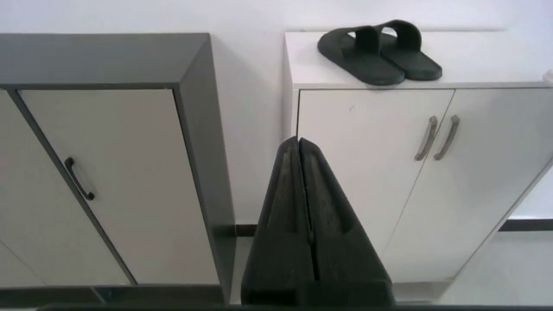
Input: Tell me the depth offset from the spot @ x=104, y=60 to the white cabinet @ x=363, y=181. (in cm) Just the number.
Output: 7.8
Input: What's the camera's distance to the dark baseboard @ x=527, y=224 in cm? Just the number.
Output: 106.5
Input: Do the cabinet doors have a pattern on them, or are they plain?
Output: Plain and smooth, no pattern
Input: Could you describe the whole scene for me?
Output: Two low cabinets stand against a pale wall, one with a dark grey frame and light doors on the left and a white one on the right. A pair of dark slide sandals rests on top of the white cabinet. A black gripper with its fingers together reaches up from the bottom of the view.
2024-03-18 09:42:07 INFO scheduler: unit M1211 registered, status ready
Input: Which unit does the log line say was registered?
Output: The log line says unit M1211 was registered.
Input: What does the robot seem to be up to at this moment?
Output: Its closed gripper is facing two cabinets without holding anything visible, so the exact task isn't clear.
